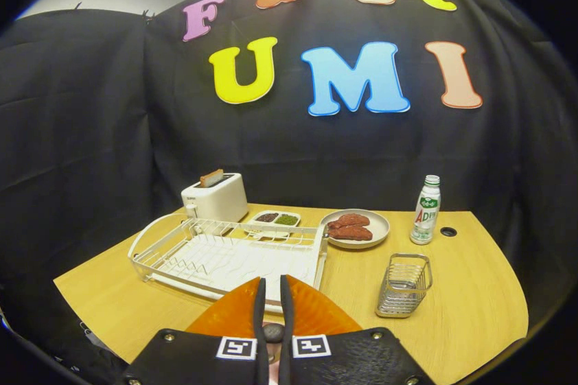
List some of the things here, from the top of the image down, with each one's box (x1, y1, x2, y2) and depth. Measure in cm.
yellow letter: [209, 36, 278, 104], 81.3 cm
blue letter: [301, 42, 410, 116], 58.3 cm
white toaster: [181, 173, 248, 222], 67.3 cm
white bottle: [410, 175, 441, 245], 43.9 cm
white plate: [319, 209, 390, 249], 59.9 cm
white dish rack: [128, 213, 327, 314], 52.2 cm
brown meat piece: [328, 213, 370, 229], 63.3 cm
brown meat piece: [329, 226, 373, 241], 57.2 cm
metal wire basket: [375, 253, 433, 318], 33.9 cm

